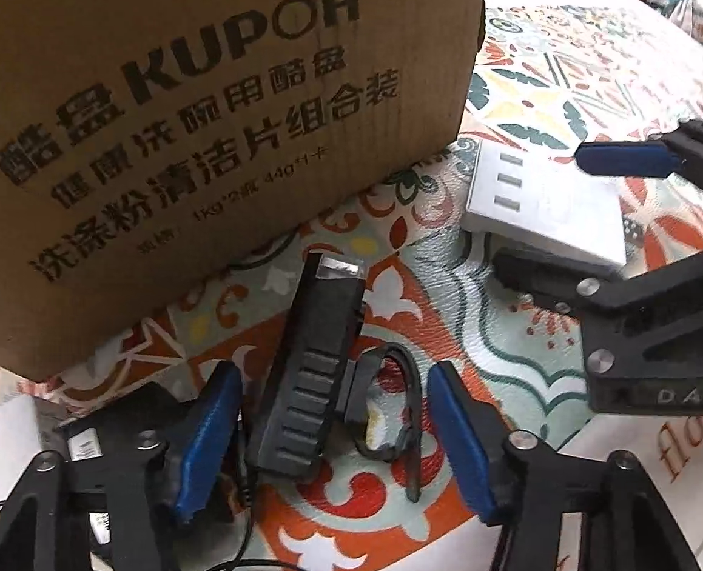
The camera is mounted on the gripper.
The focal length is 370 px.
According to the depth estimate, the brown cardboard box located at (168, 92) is 7.3 centimeters from the camera.
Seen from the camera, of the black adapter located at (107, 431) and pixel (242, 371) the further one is pixel (242, 371).
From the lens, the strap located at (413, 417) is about 11.1 centimeters away.
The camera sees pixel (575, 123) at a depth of 18.8 centimeters.
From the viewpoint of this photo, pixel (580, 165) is 16.2 centimeters away.
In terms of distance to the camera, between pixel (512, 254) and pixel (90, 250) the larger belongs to pixel (512, 254).
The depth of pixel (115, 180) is 8.2 centimeters.
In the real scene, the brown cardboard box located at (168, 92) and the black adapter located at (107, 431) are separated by 10.0 centimeters, point to point.
